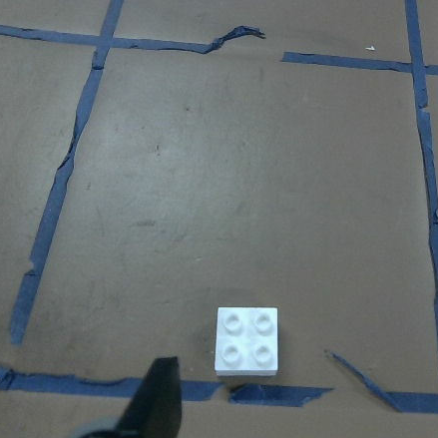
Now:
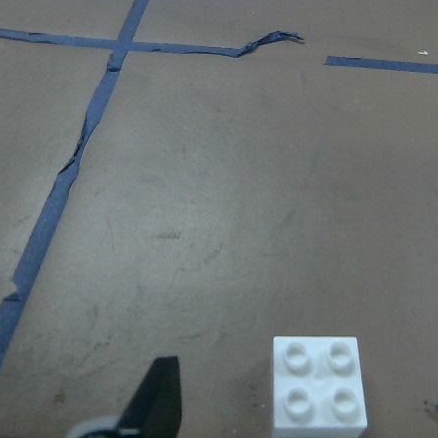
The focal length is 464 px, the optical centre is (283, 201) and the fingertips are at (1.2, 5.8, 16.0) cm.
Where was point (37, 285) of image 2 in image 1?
[48, 264]
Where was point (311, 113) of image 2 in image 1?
[266, 111]
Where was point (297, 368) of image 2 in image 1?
[233, 330]
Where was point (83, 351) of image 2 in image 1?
[85, 313]
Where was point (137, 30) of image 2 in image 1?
[117, 25]
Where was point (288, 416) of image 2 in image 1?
[224, 363]
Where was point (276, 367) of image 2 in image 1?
[218, 329]
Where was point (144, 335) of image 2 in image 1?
[128, 302]
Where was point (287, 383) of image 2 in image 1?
[225, 340]
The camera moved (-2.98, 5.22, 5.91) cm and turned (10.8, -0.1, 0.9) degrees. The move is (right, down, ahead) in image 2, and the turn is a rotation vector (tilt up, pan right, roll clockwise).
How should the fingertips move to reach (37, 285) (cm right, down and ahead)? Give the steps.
Match in image 1: (48, 264)
Lens distortion: small
Corrected for the turn = (48, 264) rotated by (-10.8, 0.1, -0.9) degrees = (40, 360)
Disparity in y = 360 − 285 = 75 px
Pixels from centre = 360 − 201 = 159 px
Depth = (focal length × move down − pixels from centre × move ahead) ÷ disparity = (464 × 5.22 − 159 × 5.91) ÷ 75 = (2422.08 − 939.69) ÷ 75 = 1482.39 ÷ 75 = 19.8 cm
Right of the camera = (x − centre x) × depth ÷ focal length = (37 − 283) × 19.8 ÷ 464 = -10.5 cm
Down from the camera = (y − centre y) × depth ÷ focal length = (285 − 201) × 19.8 ÷ 464 = 3.6 cm
From the fingertips = (right, down, depth) − fingertips = (-10.5, 3.6, 19.8) − (1.2, 5.8, 16.0) = (-11.7, -2.2, 3.8) cm
Is that point where the fingertips would close? no
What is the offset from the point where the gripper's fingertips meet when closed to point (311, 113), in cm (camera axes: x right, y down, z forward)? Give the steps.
Match in image 1: (266, 111)
Lens distortion: small
Corrected for the turn = (266, 111) rotated by (-10.8, 0.1, -0.9) degrees = (266, 200)
Disparity in y = 200 − 113 = 87 px
Pixels from centre = 200 − 201 = -1 px
Depth = (focal length × move down − pixels from centre × move ahead) ÷ disparity = (464 × 5.22 − (-1) × 5.91) ÷ 87 = (2422.08 − (-5.91)) ÷ 87 = 2427.99 ÷ 87 = 27.9 cm
Right of the camera = (x − centre x) × depth ÷ focal length = (311 − 283) × 27.9 ÷ 464 = 1.7 cm
Down from the camera = (y − centre y) × depth ÷ focal length = (113 − 201) × 27.9 ÷ 464 = -5.3 cm
From the fingertips = (right, down, depth) − fingertips = (1.7, -5.3, 27.9) − (1.2, 5.8, 16.0) = (0.5, -11.1, 11.9) cm
Is that point where the fingertips would close? no
